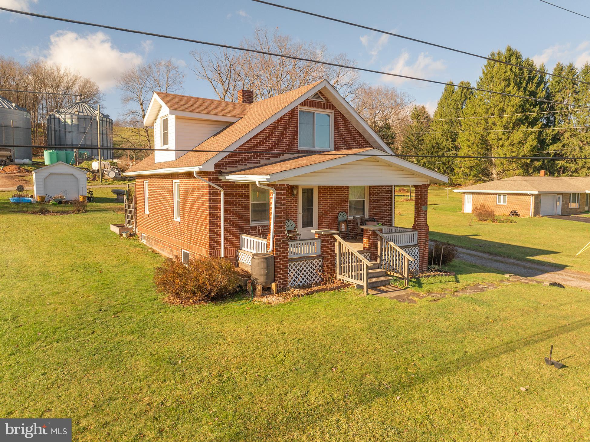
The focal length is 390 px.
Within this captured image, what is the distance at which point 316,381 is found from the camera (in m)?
6.77

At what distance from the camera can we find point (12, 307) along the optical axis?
33.0 ft

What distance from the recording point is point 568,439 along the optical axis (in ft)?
17.9

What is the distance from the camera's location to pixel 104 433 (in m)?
5.31

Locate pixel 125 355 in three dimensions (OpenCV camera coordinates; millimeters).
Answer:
(-3293, 2612, 7566)

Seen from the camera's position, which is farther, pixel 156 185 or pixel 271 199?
pixel 156 185

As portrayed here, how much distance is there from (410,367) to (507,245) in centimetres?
1910

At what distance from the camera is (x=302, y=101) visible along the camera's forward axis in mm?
14562

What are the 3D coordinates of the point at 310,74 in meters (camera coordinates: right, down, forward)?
(1.71, -16.39, 43.75)

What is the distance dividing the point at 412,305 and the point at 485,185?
1441 inches

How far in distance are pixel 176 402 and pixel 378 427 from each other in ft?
10.1

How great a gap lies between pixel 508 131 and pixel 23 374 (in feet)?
204

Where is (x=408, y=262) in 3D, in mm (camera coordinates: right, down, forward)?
(3707, 1345, 12805)

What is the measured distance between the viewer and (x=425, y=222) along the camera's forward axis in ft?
49.7

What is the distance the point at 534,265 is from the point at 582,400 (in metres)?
13.3

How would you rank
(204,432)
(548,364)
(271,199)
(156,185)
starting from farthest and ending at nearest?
(156,185) → (271,199) → (548,364) → (204,432)

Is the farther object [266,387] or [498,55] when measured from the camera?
[498,55]

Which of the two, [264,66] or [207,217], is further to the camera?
[264,66]

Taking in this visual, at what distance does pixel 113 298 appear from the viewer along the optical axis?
36.1 feet

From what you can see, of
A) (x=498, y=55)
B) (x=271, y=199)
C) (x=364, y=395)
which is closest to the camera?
(x=364, y=395)

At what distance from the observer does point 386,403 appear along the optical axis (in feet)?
20.2

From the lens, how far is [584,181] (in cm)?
4644

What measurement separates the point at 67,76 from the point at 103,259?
7376cm
